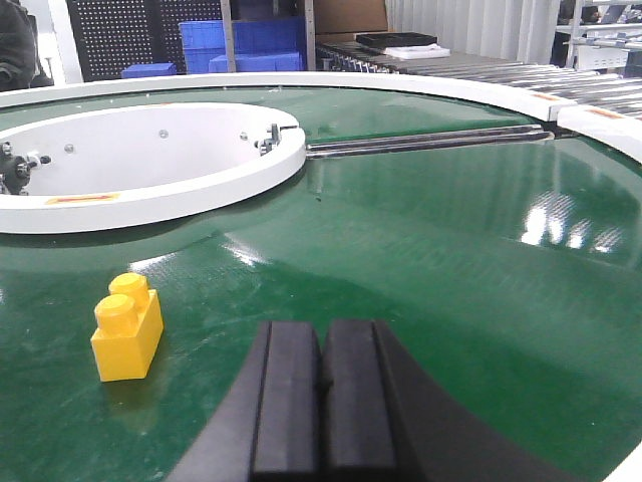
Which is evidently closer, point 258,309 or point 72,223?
point 258,309

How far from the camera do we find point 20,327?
427mm

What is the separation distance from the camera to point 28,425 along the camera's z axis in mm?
327

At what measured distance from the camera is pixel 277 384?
0.10 meters

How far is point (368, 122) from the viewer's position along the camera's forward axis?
1.10 m

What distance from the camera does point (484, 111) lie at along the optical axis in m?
1.13

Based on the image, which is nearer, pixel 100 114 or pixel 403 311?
pixel 403 311

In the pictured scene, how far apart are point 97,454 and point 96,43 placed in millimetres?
4638

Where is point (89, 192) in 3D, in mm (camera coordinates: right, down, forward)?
(-502, -73, 1091)

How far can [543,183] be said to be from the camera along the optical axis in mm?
695

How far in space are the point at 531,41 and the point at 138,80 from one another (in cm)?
170.1

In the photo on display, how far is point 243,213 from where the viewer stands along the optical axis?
0.64m

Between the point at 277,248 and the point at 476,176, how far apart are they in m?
0.35

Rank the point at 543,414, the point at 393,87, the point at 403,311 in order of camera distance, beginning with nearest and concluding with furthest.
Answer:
the point at 543,414
the point at 403,311
the point at 393,87

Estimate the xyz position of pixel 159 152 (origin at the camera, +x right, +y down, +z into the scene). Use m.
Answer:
(-0.375, -0.173, 1.169)

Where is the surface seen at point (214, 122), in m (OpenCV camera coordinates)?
(-0.241, -0.237, 1.133)

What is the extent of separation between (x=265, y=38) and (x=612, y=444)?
3.17 m

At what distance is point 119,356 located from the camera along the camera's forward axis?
1.156 ft

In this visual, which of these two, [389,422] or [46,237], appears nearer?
[389,422]

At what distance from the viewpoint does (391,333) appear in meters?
0.12

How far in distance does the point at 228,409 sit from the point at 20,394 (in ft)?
1.11

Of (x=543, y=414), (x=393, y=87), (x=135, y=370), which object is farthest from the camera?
(x=393, y=87)

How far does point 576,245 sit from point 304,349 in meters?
0.50
